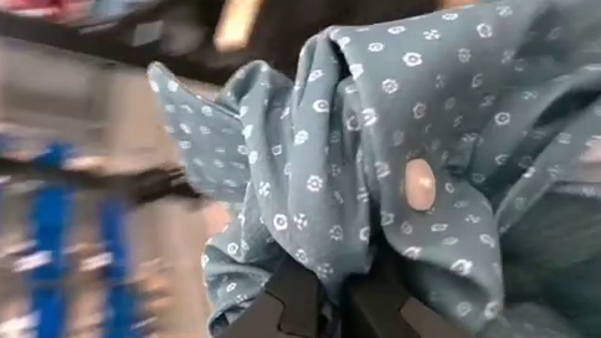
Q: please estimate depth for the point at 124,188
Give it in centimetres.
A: 69.4 cm.
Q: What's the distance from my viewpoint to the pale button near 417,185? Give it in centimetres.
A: 8.8 cm.
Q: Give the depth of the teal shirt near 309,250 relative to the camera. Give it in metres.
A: 0.080 m.
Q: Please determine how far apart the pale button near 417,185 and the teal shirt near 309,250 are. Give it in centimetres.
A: 2.8 cm.
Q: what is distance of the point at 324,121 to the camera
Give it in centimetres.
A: 8.5 cm.
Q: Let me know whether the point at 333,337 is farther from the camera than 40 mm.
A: Yes.
